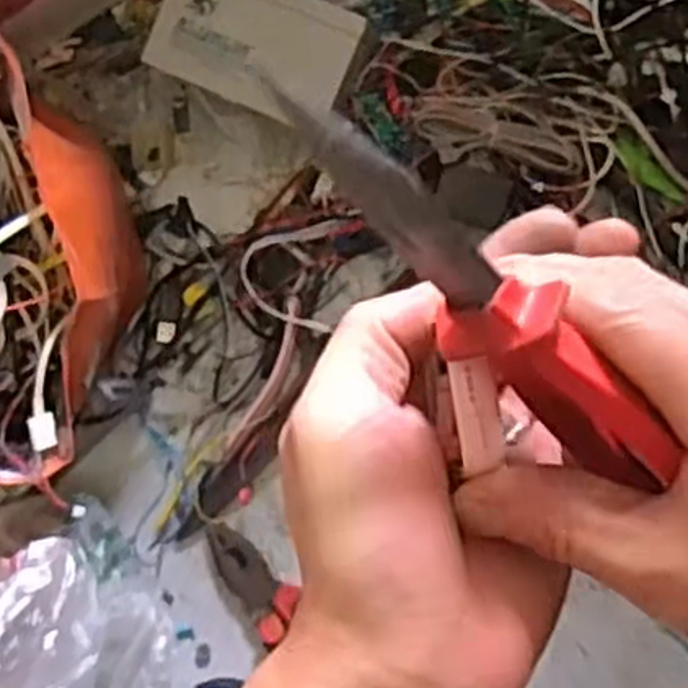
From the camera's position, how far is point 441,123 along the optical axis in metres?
0.803

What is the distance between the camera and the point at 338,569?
0.284 meters

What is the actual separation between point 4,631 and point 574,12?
1.855ft

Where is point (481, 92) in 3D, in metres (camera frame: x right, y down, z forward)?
(0.104, -0.191, 0.802)

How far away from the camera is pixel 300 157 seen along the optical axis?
0.844 metres

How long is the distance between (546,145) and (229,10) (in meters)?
0.257

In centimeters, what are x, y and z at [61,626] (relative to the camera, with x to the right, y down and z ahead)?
(-14.3, 14.0, 56.8)

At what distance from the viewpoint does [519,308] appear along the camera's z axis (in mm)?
270

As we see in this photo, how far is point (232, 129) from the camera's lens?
0.854 metres

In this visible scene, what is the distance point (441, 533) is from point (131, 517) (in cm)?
52.0

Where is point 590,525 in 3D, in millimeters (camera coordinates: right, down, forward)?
(63, 45, 289)

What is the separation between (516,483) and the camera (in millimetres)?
296

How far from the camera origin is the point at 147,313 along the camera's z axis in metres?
0.800

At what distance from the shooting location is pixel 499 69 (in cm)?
79.2

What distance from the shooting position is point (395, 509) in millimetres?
288
